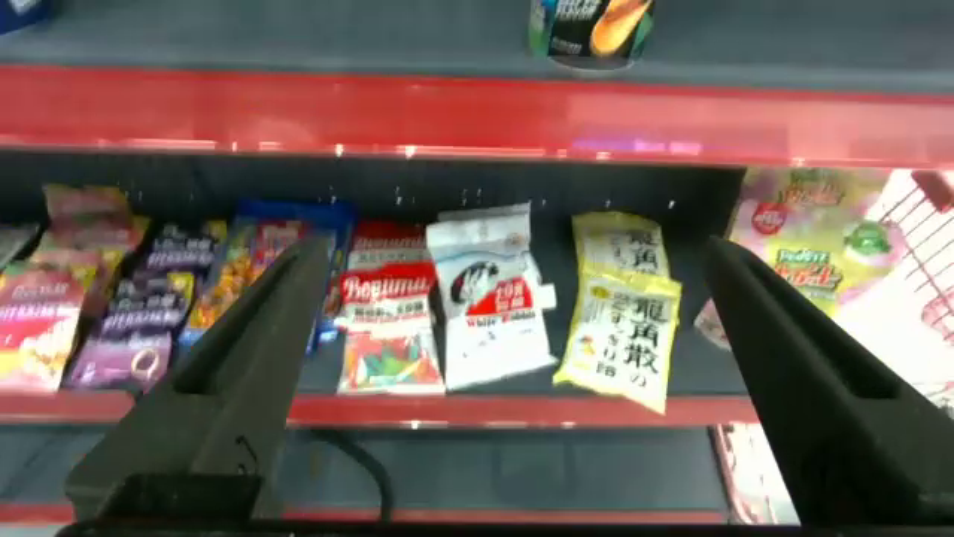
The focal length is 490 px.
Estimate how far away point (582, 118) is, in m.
0.26
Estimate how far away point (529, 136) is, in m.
0.27
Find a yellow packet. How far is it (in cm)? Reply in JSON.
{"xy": [623, 306], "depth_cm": 64.7}
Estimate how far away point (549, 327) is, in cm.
63.9
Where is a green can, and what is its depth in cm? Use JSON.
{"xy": [592, 27], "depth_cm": 24.1}
